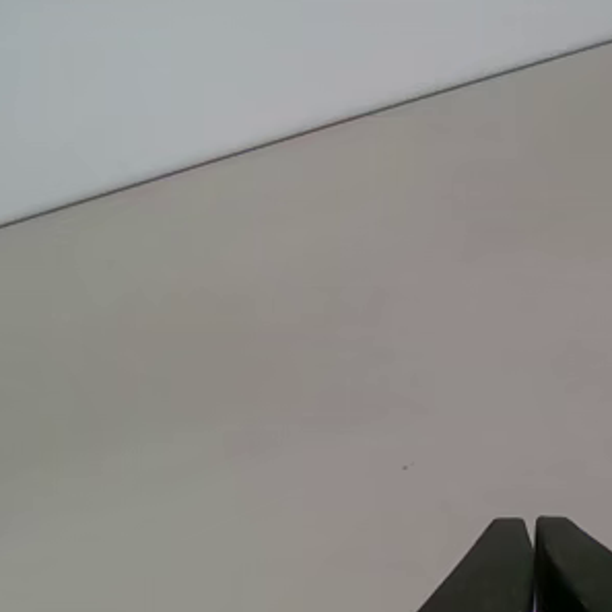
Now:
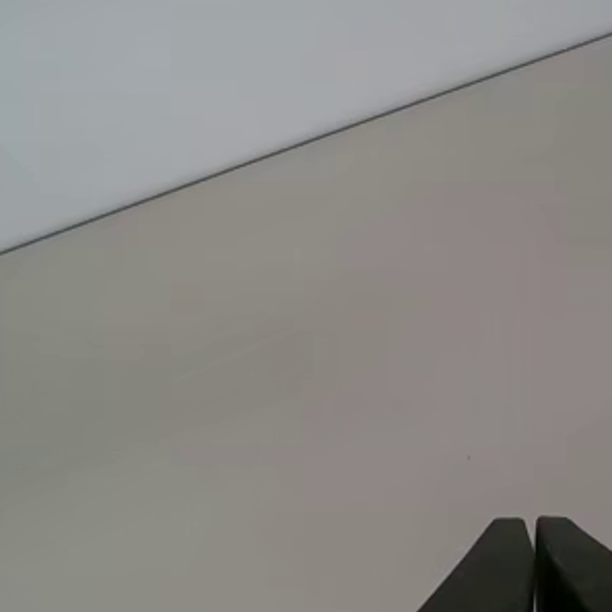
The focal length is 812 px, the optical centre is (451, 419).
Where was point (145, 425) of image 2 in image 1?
[84, 423]
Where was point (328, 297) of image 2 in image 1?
[275, 301]
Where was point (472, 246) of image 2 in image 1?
[421, 256]
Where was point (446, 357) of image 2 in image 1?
[389, 366]
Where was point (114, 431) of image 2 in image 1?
[53, 428]
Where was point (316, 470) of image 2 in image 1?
[254, 474]
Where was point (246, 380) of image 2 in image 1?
[189, 381]
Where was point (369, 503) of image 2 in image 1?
[306, 509]
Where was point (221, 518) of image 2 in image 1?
[157, 519]
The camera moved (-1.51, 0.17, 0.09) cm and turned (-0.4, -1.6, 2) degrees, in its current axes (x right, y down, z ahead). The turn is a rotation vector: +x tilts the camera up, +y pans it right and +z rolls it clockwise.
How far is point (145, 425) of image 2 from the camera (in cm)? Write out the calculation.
Same point in image 1: (84, 423)
Lens distortion: small
With the camera's turn undone = (84, 423) rotated by (0.4, 1.6, -2) degrees = (111, 430)
Shift in x = 111 − 145 = -34 px
Pixels from centre = 111 − 451 = -340 px
Depth = (focal length × move right − pixels from centre × move ahead) / shift = (812 × (-1.51) − (-340) × 0.09) / (-34) = (-1226.12 − (-30.6)) / (-34) = -1195.52 / (-34) = 35.2 cm
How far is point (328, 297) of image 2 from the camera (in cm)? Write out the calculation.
Same point in image 1: (275, 301)
Lens distortion: small
With the camera's turn undone = (275, 301) rotated by (0.4, 1.6, -2) degrees = (294, 302)
Shift in x = 294 − 328 = -34 px
Pixels from centre = 294 − 451 = -157 px
Depth = (focal length × move right − pixels from centre × move ahead) / shift = (812 × (-1.51) − (-157) × 0.09) / (-34) = (-1226.12 − (-14.13)) / (-34) = -1211.99 / (-34) = 35.6 cm
